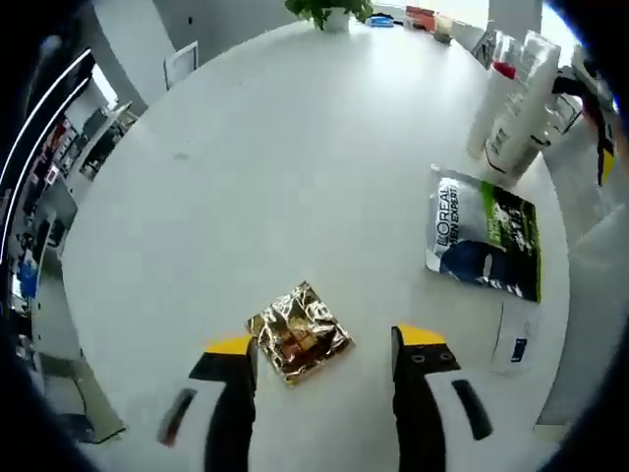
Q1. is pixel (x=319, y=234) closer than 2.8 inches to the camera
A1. No

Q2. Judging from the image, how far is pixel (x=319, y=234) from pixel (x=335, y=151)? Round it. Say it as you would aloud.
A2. Four inches

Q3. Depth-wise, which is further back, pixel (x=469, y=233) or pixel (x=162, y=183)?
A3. Pixel (x=162, y=183)

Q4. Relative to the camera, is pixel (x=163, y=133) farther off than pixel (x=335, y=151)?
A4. Yes

